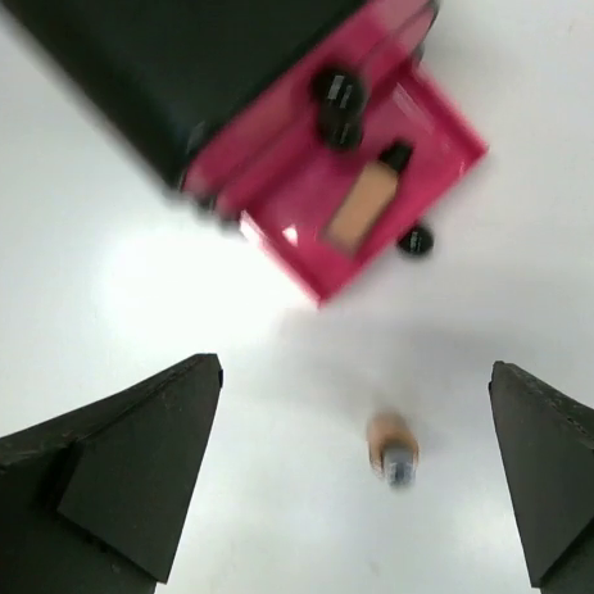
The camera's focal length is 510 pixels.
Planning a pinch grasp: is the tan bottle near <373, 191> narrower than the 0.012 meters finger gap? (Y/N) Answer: N.
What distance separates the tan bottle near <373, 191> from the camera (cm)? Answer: 36.3
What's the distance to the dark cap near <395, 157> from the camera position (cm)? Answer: 37.0
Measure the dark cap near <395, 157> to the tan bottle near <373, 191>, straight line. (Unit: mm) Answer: 32
